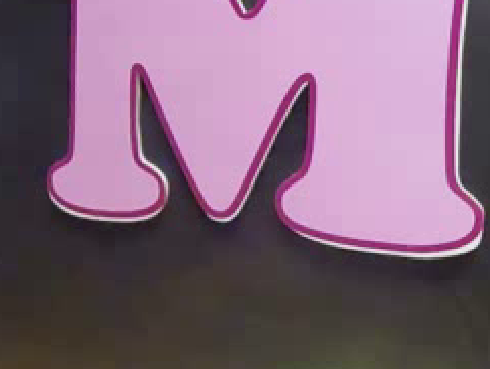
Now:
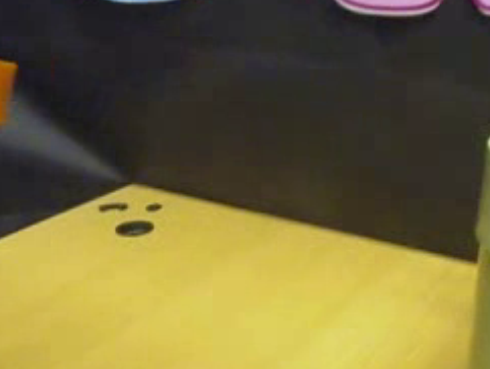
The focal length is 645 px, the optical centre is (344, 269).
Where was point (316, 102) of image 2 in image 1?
[48, 309]
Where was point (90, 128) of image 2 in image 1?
out of view
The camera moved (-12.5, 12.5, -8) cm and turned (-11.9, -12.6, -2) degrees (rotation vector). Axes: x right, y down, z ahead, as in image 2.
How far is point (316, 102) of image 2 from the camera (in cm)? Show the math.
Same point in image 1: (48, 309)
Lens distortion: too large to triangulate
Depth by eye ≈ 71.2 cm
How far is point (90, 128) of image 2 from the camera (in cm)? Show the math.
Same point in image 1: out of view, so can't triangulate
Depth by eye ≈ 87.5 cm
